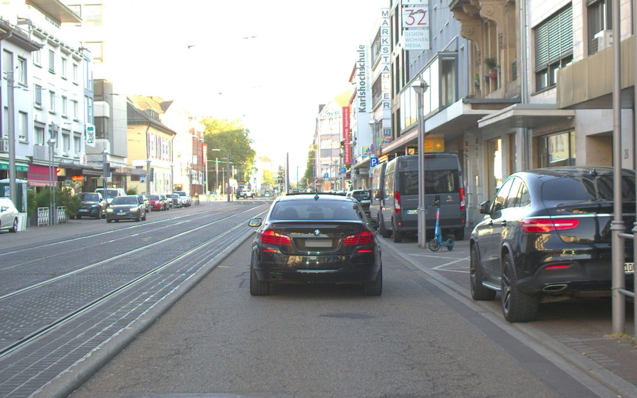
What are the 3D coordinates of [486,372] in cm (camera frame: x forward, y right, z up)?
(1077, 143, -148)

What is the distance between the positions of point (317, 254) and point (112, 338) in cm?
471

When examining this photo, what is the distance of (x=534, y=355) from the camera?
11872 mm

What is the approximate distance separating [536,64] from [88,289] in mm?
20158

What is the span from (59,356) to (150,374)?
1.07m

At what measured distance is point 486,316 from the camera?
15.7 m

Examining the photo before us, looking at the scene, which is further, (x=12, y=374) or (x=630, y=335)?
(x=630, y=335)

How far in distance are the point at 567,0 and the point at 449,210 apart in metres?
6.35

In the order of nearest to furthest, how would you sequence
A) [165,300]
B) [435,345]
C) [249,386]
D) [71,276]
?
1. [249,386]
2. [435,345]
3. [165,300]
4. [71,276]

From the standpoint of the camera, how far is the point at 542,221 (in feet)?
44.5

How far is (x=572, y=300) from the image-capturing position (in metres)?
13.6

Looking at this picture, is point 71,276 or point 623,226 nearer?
point 623,226

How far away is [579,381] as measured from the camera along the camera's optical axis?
10.4 metres

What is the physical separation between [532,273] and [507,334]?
2.64 feet

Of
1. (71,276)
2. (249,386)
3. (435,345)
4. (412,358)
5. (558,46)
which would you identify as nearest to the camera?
(249,386)

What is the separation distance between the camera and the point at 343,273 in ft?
55.1

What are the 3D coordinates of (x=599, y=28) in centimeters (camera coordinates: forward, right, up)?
(2917, 651, 393)

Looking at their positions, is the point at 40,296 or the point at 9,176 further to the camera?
the point at 9,176

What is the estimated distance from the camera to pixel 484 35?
44746 mm

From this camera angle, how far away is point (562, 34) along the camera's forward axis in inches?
1314

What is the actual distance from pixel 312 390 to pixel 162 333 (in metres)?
4.41

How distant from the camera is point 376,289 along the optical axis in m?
17.0

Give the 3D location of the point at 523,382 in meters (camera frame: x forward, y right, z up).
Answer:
(10.29, 1.67, -1.49)
